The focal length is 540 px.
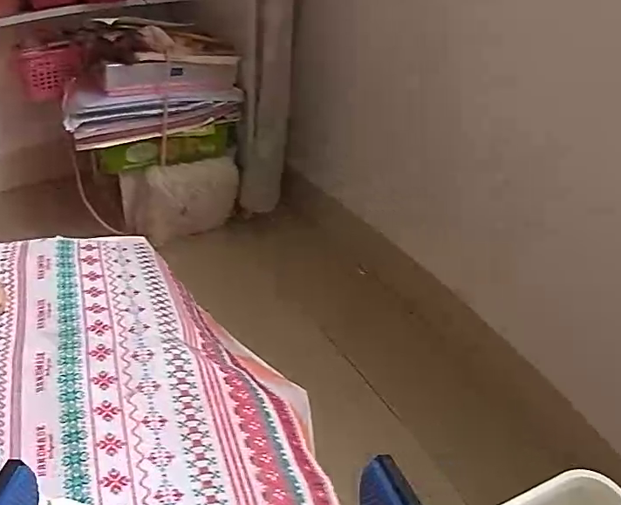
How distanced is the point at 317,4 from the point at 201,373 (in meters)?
0.795

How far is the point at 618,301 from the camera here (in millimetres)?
565

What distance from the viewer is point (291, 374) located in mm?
745

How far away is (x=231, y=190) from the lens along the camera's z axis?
40.09 inches

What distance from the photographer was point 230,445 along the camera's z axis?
1.075 feet

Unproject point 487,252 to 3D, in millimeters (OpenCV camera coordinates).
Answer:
(254, -6, 742)

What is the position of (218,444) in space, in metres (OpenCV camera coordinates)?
(-0.057, 0.123, 0.326)

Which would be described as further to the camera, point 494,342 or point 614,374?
point 494,342

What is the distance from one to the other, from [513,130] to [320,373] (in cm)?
43.1

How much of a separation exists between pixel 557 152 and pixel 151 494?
0.583 m

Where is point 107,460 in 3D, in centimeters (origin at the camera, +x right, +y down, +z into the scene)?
(-12.4, 12.9, 29.7)

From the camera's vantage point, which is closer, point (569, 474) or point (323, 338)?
point (569, 474)

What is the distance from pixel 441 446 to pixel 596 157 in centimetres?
41.2

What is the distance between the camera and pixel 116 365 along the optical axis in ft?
1.199

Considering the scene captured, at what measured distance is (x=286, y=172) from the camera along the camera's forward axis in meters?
1.130

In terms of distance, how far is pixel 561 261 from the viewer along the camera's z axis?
2.076 feet

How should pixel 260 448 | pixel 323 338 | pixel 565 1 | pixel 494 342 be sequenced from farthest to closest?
pixel 323 338 > pixel 494 342 > pixel 565 1 > pixel 260 448

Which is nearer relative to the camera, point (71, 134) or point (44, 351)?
point (44, 351)

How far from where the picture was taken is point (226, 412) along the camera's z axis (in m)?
0.351

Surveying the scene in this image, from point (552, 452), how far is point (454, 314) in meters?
0.256

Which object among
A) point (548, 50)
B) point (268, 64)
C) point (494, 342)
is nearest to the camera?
point (548, 50)

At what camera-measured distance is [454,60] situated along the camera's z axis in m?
0.716

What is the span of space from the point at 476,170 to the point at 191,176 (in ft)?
1.636
